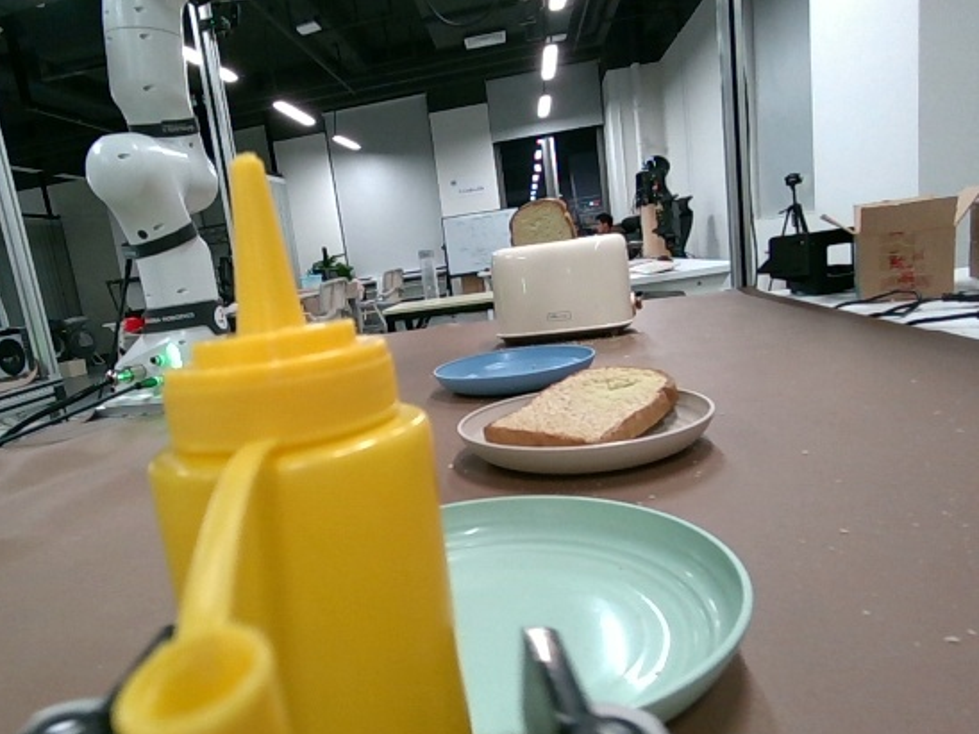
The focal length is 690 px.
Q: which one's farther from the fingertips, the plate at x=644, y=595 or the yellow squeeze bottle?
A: plate
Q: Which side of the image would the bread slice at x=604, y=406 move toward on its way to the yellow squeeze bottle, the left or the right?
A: left
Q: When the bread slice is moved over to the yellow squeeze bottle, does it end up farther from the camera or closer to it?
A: closer
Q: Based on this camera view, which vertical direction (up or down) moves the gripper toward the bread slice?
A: up
